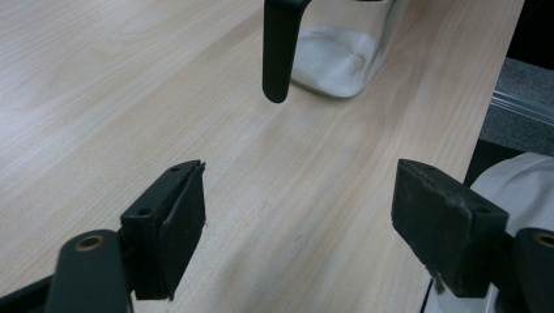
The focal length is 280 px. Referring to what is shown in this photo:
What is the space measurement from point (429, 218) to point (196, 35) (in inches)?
8.49

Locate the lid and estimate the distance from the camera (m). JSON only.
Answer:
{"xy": [276, 52], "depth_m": 0.136}

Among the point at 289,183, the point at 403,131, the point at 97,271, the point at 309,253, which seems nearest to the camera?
the point at 97,271

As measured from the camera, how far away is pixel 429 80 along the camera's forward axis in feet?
0.670

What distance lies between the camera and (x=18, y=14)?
0.782 ft

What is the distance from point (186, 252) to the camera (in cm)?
7.9

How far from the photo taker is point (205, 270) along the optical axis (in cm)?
12.8

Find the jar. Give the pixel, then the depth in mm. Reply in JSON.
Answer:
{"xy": [336, 55], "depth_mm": 216}

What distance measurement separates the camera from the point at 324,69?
0.205 metres

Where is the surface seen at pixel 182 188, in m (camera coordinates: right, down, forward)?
(-0.026, 0.009, 0.078)

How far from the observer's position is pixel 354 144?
0.558 feet

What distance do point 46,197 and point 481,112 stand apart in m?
0.265

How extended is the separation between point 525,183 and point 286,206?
0.247m

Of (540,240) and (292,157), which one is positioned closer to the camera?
(540,240)

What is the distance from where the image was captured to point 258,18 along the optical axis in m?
0.243

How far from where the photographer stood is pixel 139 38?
0.735 ft

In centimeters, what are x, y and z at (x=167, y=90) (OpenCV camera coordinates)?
(-7.4, -4.5, 19.2)

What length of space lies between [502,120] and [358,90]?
927mm

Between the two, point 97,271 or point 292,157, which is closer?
point 97,271
